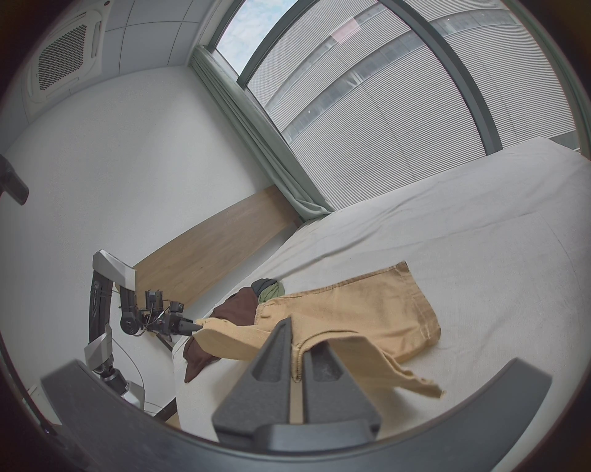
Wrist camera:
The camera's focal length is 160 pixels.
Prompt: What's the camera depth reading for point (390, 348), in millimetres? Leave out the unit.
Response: 200

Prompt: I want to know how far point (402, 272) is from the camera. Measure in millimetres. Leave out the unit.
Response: 332

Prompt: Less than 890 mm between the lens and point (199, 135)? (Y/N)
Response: N.

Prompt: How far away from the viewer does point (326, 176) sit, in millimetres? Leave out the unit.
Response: 1245

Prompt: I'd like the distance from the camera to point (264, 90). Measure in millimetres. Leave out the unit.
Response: 1139

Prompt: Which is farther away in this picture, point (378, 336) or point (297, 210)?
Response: point (297, 210)

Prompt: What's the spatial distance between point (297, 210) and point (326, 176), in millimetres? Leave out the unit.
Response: 387

